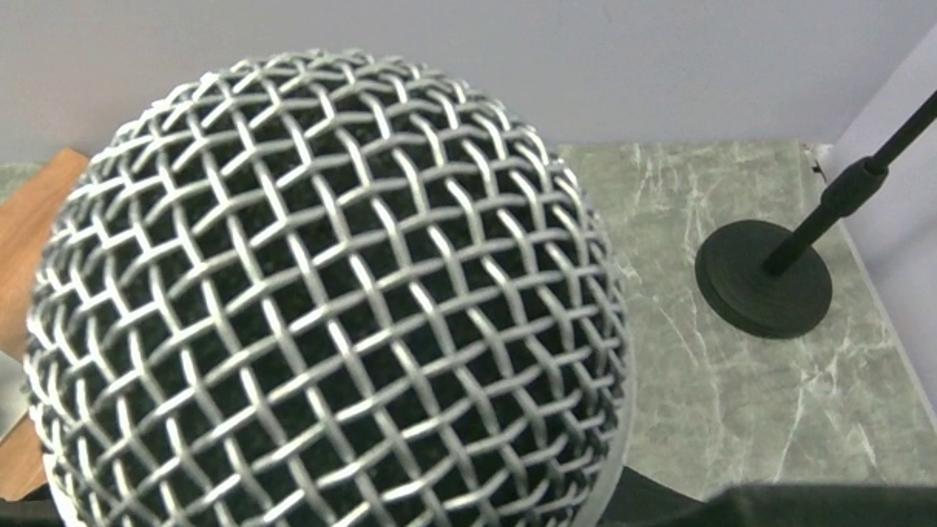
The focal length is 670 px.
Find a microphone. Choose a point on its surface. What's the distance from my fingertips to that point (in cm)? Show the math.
Where the fingertips would meet: at (381, 369), depth ~ 14.9 cm
Microphone: at (329, 350), depth ~ 6.2 cm
Forward = object depth - fingertip depth = 6.2 - 14.9 = -8.7 cm
Right of the fingertips ~ -0.1 cm
Down from the fingertips ~ -1.3 cm
Distance = sqrt(forward**2 + right**2 + down**2) = sqrt((-8.7)**2 + (-0.1)**2 + (-1.3)**2) = 8.8 cm
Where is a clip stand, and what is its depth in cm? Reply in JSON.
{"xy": [761, 268], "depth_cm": 55.2}
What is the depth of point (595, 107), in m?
0.603
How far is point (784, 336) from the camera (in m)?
0.537
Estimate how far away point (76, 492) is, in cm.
6.6
